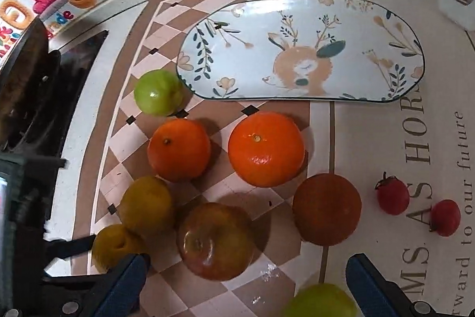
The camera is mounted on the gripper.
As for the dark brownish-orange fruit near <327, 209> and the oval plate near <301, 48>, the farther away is the oval plate.
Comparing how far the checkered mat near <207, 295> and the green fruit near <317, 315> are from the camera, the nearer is the green fruit.
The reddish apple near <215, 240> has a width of 6 cm.
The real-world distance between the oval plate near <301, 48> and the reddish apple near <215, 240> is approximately 20 cm.
